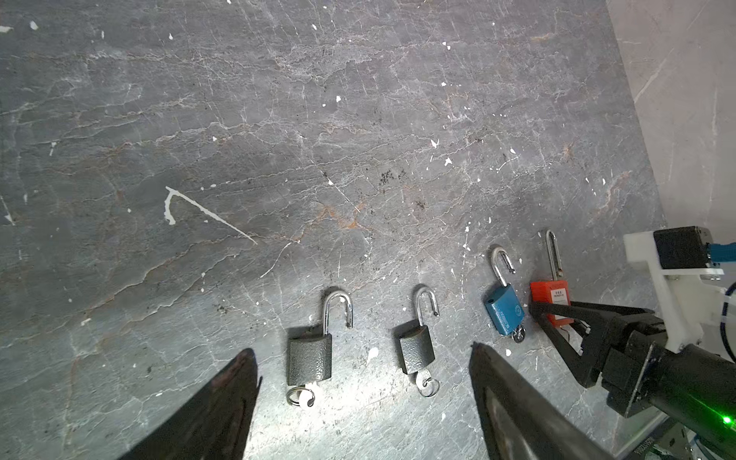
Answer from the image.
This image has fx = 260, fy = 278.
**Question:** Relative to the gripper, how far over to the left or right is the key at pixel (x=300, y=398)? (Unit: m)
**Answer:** Left 0.05 m

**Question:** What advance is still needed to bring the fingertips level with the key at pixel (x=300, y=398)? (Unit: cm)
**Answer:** 5 cm

